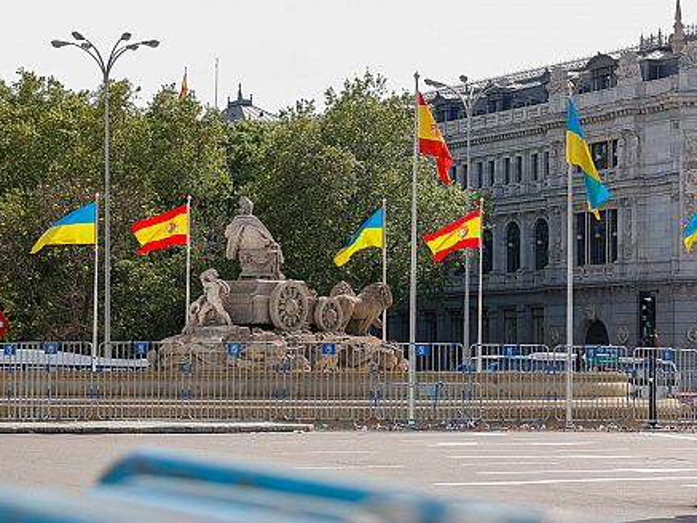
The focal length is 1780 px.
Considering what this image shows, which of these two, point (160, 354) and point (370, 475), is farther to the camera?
point (160, 354)

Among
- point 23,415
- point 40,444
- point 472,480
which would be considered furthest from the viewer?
point 23,415

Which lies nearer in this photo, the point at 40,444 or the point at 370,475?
the point at 370,475

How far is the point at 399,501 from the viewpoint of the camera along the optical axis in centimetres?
295

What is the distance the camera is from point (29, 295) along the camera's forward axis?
214ft

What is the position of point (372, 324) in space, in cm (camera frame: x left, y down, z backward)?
(-64, 168, -4747)

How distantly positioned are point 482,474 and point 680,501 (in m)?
4.11

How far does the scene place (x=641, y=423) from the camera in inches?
1660

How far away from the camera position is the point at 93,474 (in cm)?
2089

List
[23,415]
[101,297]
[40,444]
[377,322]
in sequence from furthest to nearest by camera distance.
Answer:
[101,297] > [377,322] > [23,415] > [40,444]

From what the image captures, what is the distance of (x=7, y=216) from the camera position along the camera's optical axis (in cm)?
6307

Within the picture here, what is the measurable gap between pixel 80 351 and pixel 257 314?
5.14 metres

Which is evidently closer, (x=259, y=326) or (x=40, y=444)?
(x=40, y=444)

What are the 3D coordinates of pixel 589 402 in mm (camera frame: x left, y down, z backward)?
(-5820, 3413, -42711)

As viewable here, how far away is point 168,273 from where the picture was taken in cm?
6769

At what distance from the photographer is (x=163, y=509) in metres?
3.04

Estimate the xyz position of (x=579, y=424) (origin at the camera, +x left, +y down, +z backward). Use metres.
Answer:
(-5.43, 3.84, -41.47)

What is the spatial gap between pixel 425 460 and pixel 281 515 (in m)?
23.2

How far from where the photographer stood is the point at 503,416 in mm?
41668

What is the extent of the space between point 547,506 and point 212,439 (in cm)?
1528

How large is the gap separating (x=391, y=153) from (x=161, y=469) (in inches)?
2909

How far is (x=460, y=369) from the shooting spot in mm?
44120

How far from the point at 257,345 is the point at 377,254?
109 ft
